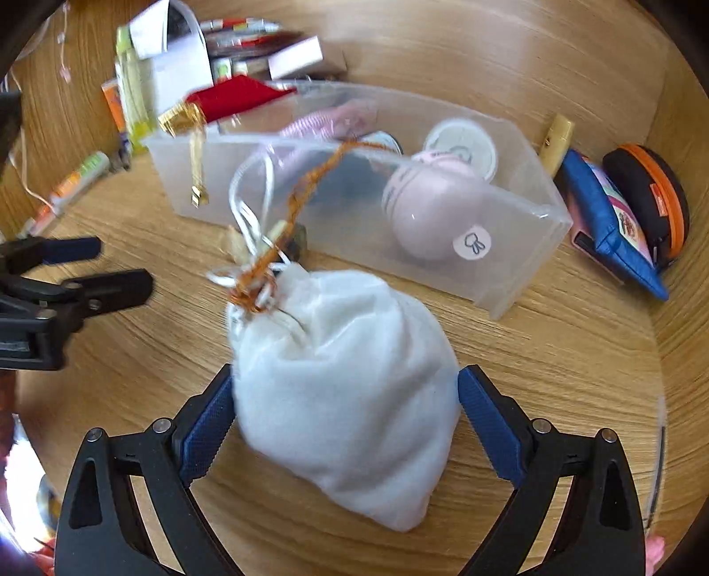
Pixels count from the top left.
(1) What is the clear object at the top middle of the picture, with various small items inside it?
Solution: It is a translucent plastic container.
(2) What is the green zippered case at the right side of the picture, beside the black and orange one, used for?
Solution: That case is blue, not green; its use isn't shown
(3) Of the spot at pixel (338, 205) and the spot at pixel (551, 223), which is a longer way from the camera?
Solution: The spot at pixel (338, 205)
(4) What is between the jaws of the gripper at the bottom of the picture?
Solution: A white drawstring pouch
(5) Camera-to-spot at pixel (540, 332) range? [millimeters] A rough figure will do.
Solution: 143 millimetres
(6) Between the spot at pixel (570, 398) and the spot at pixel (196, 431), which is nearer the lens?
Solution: The spot at pixel (196, 431)
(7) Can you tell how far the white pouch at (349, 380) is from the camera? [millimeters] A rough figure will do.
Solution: 81 millimetres
